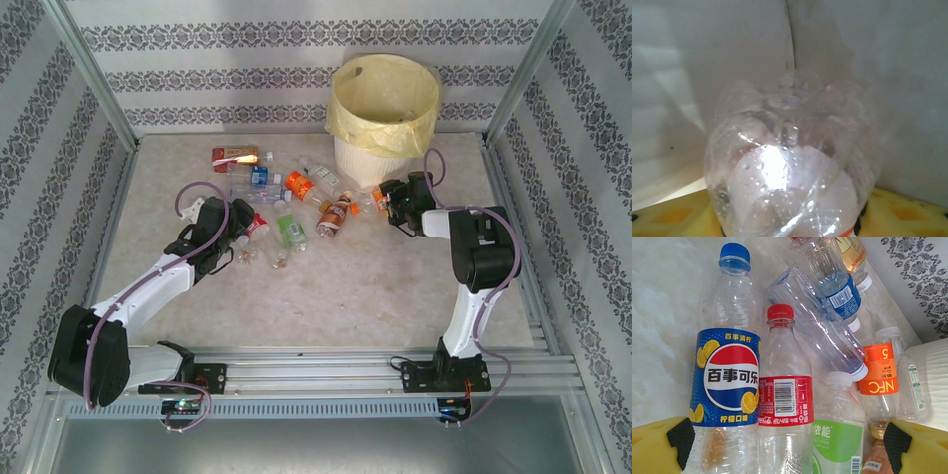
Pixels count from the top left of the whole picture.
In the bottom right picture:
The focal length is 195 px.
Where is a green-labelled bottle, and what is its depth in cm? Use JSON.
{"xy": [844, 439], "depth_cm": 21.6}
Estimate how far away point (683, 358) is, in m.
0.188
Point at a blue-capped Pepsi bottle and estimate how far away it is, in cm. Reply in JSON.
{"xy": [727, 370], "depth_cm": 15.2}
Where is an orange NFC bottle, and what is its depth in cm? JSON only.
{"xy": [878, 370], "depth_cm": 28.7}
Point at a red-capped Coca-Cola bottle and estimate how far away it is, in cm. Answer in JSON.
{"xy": [784, 400], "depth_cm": 17.7}
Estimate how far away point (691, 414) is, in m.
0.152
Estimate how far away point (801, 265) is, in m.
0.243
